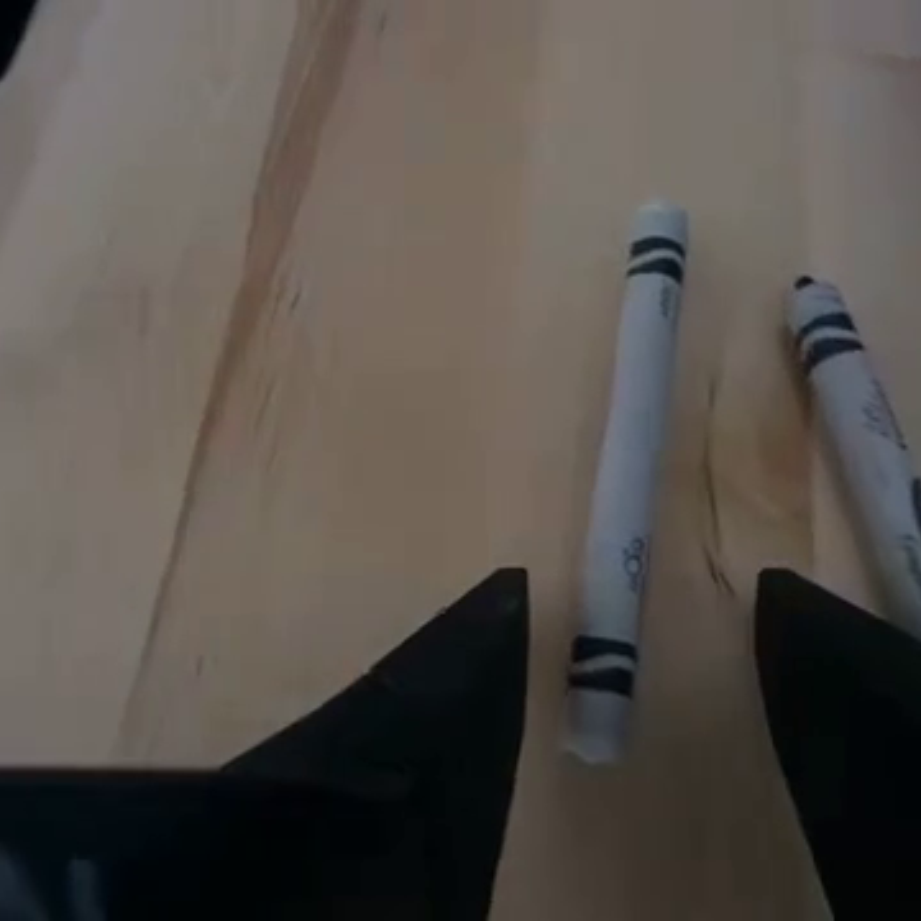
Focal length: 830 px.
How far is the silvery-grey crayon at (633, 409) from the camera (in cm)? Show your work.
Real span: about 8.2 cm
Opposite edges: (591, 760), (659, 204)
Apparent span = sqrt((659 - 591)^2 + (760 - 204)^2) = 560 px
Depth = focal length * real span / apparent span = 830 * 8.2 / 560 = 12.2 cm
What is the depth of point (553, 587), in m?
0.114
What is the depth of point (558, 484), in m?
0.119
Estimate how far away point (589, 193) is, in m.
0.136
